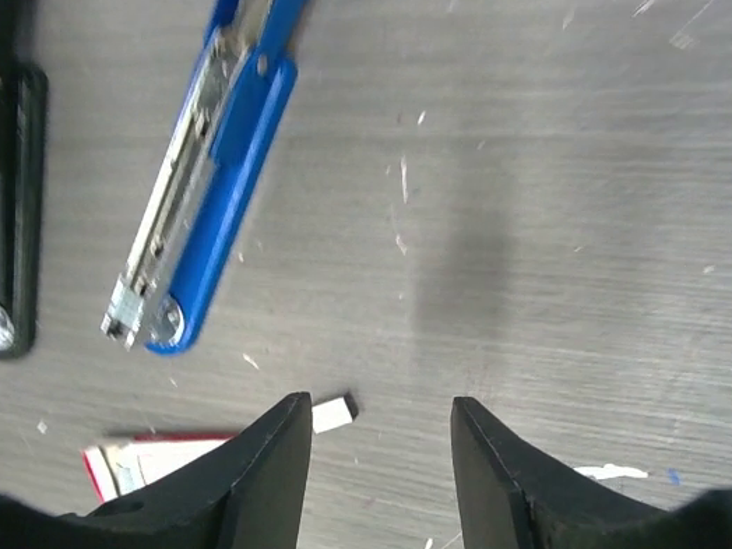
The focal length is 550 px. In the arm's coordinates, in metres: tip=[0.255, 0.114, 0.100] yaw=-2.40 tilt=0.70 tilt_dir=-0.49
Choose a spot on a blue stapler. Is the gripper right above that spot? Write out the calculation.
Blue stapler: pixel (245, 74)
Where the gripper would land: (443, 335)
Offset right in the image: about -0.073 m
Offset up in the image: about 0.104 m
Image right, in the arm's axes = (cos(yaw), sin(yaw)) = (cos(-2.40), sin(-2.40)) = (-0.737, -0.675)
Image up, in the arm's axes = (-sin(yaw), cos(yaw)) = (0.675, -0.737)
Move = offset right * image right + offset up * image up = -0.073 * (-0.737, -0.675) + 0.104 * (0.675, -0.737) = (0.124, -0.027) m
New position = tip + move = (0.255, 0.114) + (0.124, -0.027) = (0.379, 0.087) m
Length of the move = sqrt(0.124^2 + (-0.027)^2) = 0.127 m
Lined up (within 0.02 m)? 0.127 >= 0.02, so no
